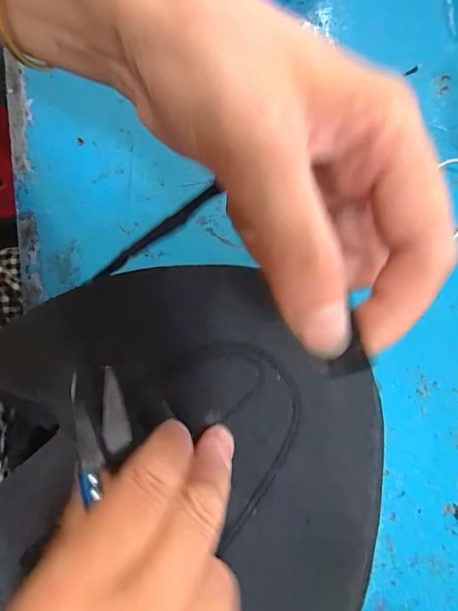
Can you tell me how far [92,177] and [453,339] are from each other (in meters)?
0.253

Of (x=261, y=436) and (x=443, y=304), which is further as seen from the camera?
(x=443, y=304)

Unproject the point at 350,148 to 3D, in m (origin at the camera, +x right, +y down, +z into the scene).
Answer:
(0.034, -0.044, 0.113)

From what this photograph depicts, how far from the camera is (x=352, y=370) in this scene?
198 millimetres

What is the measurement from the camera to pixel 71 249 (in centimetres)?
26.1

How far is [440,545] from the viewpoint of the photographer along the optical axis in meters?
0.237

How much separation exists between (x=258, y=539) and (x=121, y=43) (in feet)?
0.619

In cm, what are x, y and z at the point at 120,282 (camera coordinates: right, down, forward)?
(-5.0, -1.2, 18.7)

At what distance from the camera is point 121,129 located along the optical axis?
0.907 ft

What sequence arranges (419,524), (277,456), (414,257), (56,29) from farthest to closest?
(419,524)
(277,456)
(56,29)
(414,257)

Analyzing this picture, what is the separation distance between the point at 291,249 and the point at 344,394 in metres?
0.119

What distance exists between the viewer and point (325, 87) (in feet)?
0.340

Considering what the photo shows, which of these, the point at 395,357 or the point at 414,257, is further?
the point at 395,357

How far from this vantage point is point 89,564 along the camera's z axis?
4.41 inches

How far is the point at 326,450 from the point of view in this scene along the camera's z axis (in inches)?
7.42

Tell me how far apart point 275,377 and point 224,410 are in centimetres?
2.8

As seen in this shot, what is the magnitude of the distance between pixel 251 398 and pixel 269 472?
32 mm

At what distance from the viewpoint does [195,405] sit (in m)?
0.189

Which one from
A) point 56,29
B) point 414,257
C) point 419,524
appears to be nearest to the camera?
point 414,257

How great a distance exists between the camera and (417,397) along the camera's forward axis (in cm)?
25.0

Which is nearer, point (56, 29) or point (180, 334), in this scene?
point (56, 29)

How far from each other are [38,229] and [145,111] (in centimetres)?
16.6

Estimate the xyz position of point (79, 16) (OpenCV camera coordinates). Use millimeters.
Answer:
(-48, -93, 126)
